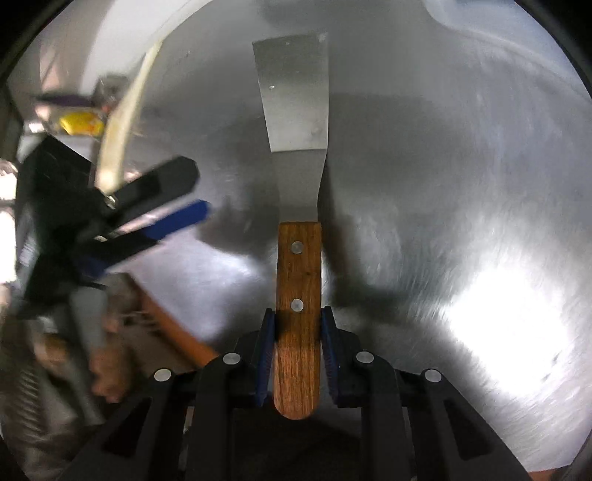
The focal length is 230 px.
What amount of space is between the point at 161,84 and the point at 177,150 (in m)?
0.211

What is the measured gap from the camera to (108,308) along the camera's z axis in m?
0.147

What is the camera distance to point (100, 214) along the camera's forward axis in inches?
4.00

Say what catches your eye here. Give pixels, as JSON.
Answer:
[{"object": "spatula", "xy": [298, 266]}]

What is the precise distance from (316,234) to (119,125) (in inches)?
26.67

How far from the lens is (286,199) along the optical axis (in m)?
0.159

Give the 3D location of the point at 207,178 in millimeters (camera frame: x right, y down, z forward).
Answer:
(-84, -74, 201)

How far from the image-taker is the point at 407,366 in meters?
0.133

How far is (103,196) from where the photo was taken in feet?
0.323

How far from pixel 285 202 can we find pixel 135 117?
0.493 meters

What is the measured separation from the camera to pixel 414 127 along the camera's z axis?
0.375 ft

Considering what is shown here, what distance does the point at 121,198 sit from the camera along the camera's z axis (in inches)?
4.17

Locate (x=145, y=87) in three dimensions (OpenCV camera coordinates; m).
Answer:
(-0.343, -0.385, 0.329)

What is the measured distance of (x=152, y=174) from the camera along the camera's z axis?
0.115m
